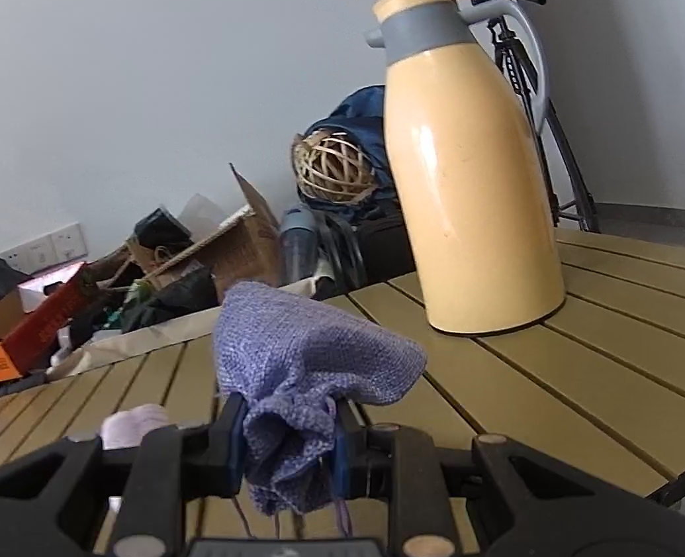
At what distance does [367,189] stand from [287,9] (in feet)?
1.84

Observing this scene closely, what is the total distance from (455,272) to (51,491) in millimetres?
391

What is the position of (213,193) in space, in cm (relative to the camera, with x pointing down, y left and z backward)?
(-21.7, 32.3, -120.1)

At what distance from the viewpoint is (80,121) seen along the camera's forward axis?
3.648 feet

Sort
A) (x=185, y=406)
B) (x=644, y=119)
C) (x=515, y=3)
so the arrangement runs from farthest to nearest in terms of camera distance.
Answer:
(x=644, y=119) → (x=185, y=406) → (x=515, y=3)

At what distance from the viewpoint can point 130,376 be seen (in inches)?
23.03

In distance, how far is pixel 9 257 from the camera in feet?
3.65

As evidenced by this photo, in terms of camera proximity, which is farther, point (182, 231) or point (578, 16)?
point (578, 16)

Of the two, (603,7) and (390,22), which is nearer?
(390,22)

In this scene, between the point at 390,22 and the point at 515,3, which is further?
the point at 390,22

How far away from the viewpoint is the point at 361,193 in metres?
1.10

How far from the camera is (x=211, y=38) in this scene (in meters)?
1.15

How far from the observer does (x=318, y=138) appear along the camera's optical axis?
3.643ft

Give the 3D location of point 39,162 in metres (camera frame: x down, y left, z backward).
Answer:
(-0.316, 0.796, -1.103)

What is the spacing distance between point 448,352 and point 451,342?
0.067 feet

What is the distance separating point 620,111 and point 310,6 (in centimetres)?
182.0

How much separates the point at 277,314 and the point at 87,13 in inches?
53.69

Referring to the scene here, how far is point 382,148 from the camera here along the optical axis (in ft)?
3.46

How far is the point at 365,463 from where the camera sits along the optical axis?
0.09m

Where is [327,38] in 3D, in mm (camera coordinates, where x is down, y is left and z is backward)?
(-639, 26, -1202)

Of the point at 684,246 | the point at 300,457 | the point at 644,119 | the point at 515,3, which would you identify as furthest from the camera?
the point at 644,119

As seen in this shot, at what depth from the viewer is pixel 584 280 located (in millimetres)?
476

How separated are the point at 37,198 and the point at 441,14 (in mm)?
1156
